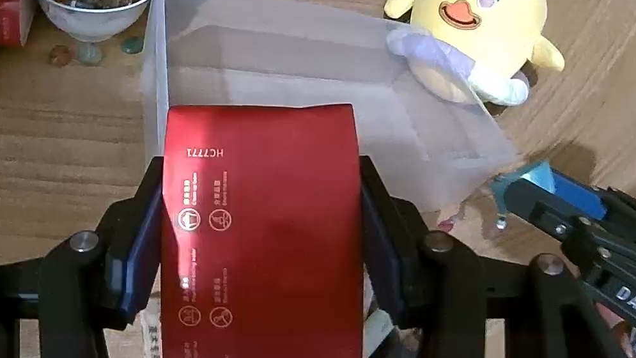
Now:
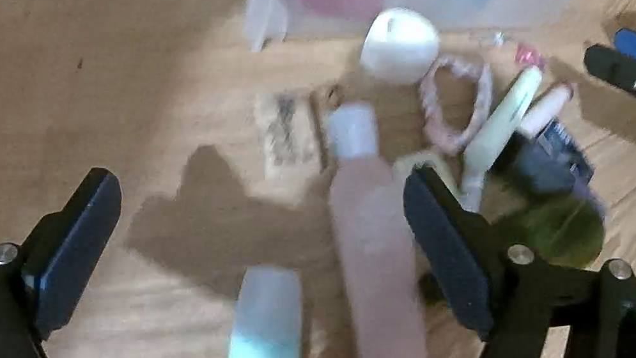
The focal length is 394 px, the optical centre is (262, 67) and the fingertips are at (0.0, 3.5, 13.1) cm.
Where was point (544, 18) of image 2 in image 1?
[454, 194]
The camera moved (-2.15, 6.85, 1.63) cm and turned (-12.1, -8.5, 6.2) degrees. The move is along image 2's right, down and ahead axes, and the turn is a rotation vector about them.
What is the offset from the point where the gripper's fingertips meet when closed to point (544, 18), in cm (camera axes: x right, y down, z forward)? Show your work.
In image 1: (454, 194)
Lens distortion: too large to triangulate
Depth ≈ 25.3 cm
Right of the camera ≈ 22.5 cm
Down from the camera ≈ -3.9 cm
Offset = (right, down, depth) - fingertips = (22.5, -3.9, 25.3) - (0.0, 3.5, 13.1) = (22.5, -7.4, 12.2) cm
Between the fingers? no
